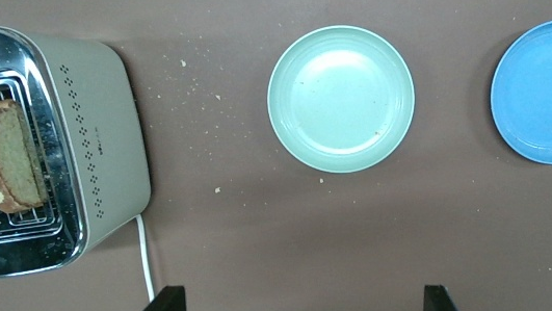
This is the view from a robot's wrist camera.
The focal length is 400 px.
Question: Does moving the slice at (20, 191) to the image centre require increasing its x-coordinate? Format: JSON
Answer: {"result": "yes"}

Question: With a dark bar growing down from the image's top, would the slice at (20, 191) stay uncovered longer than the toaster at (69, 84)? Format: JSON
Answer: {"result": "yes"}

Question: If pixels are streamed from the bottom row upward, does the slice at (20, 191) arrive before the toaster at (69, 84)? Format: JSON
Answer: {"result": "yes"}

